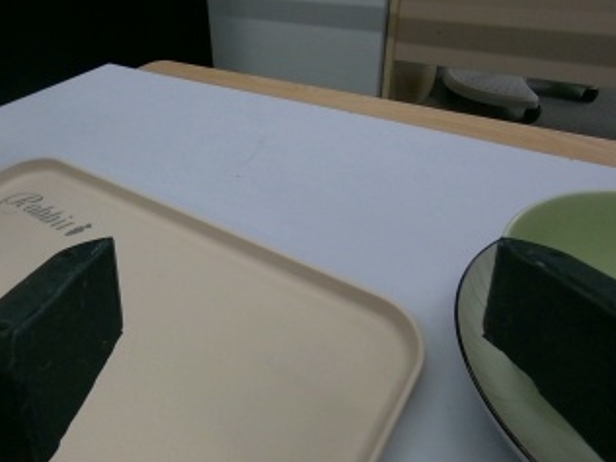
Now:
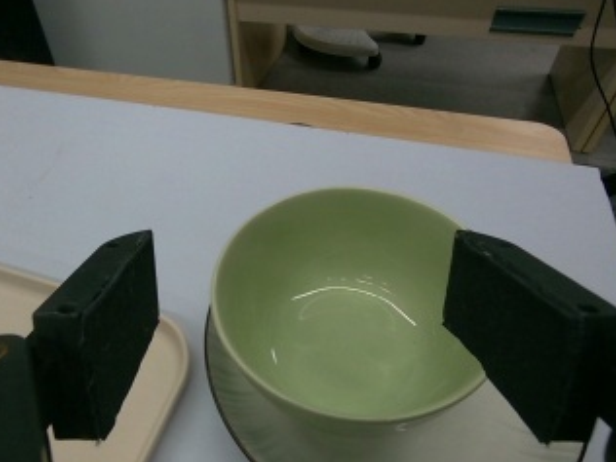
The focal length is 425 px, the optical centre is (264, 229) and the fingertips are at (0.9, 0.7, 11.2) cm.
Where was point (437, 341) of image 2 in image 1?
out of view
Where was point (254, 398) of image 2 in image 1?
[518, 405]
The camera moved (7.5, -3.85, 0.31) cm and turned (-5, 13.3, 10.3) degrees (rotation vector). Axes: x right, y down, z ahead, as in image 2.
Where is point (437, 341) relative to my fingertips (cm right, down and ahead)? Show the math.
Same point in image 1: out of view, so can't triangulate
Estimated depth: about 20.7 cm
Right of the camera = (x - centre x) * depth / focal length = (437 - 264) * 20.7 / 425 = 8.4 cm
Down from the camera = (y - centre y) * depth / focal length = (341 - 229) * 20.7 / 425 = 5.5 cm
From the fingertips = (right, down, depth) - fingertips = (8.4, 5.5, 20.7) - (0.9, 0.7, 11.2) = (7.5, 4.8, 9.5) cm
If I closed now, would that point be between the fingertips? no
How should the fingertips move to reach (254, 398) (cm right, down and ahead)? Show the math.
Same point in image 1: (518, 405)
Lens distortion: small
Without the rotation = (518, 405) rotated by (5, -13.3, -10.3) degrees = (414, 314)
Shift in x = 414 - 254 = 160 px
Pixels from centre = 414 - 264 = 150 px
Depth = (focal length * move right - pixels from centre * move ahead) / shift = (425 * 7.5 - 150 * 0.31) / 160 = (3187.5 - 46.5) / 160 = 3141 / 160 = 19.6 cm
Right of the camera = (x - centre x) * depth / focal length = (254 - 264) * 19.6 / 425 = -0.5 cm
Down from the camera = (y - centre y) * depth / focal length = (398 - 229) * 19.6 / 425 = 7.8 cm
From the fingertips = (right, down, depth) - fingertips = (-0.5, 7.8, 19.6) - (0.9, 0.7, 11.2) = (-1.4, 7.1, 8.4) cm
If I closed now, would that point be between the fingertips? no
